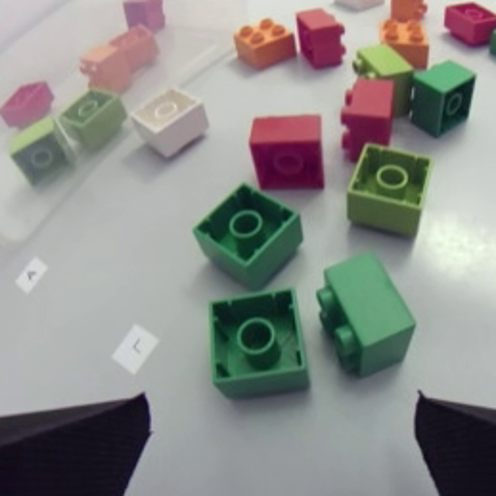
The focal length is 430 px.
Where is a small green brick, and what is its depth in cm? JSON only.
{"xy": [249, 234], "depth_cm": 16.9}
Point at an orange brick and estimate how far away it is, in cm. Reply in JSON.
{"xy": [263, 41], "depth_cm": 24.9}
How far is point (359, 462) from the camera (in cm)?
14.3
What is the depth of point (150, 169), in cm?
22.8
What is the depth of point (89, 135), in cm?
21.8
